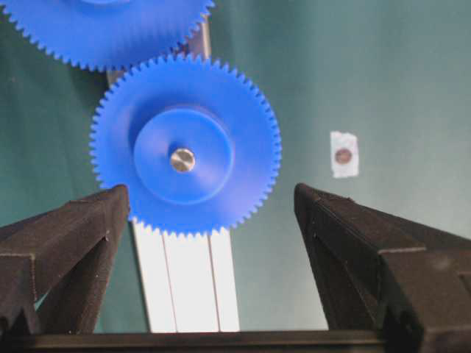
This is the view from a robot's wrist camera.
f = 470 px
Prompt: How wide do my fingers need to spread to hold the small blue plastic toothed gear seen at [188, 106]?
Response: Maybe 10.0cm.

